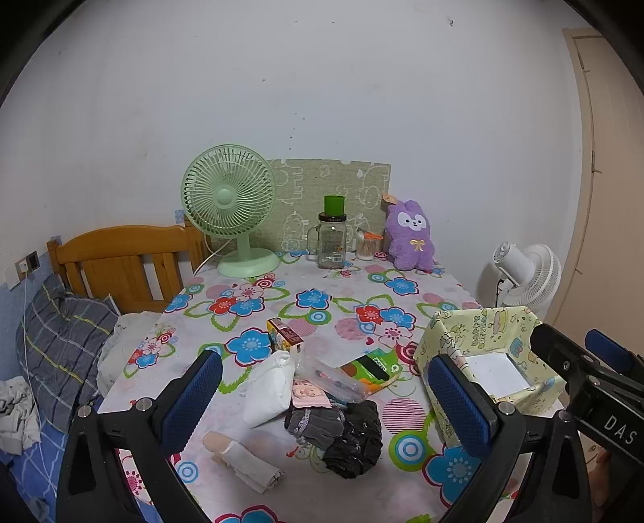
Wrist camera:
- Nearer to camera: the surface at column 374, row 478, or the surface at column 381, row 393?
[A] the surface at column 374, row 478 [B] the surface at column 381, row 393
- [A]
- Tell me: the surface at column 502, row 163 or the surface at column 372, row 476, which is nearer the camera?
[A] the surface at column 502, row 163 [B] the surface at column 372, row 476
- [B]
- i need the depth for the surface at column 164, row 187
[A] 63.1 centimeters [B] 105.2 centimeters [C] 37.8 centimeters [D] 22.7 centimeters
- [A]
